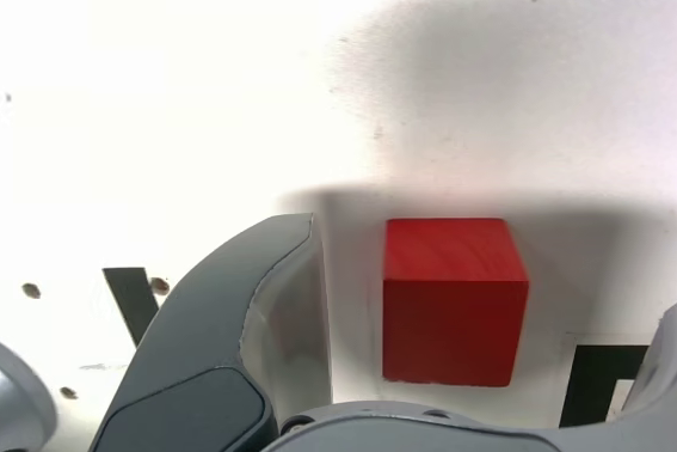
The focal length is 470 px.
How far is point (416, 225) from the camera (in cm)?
15.8
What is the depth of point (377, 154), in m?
0.15
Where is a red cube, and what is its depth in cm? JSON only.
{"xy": [455, 287], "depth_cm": 12.9}
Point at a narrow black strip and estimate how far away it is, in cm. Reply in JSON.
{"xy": [129, 283], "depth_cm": 19.8}
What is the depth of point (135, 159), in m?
0.17
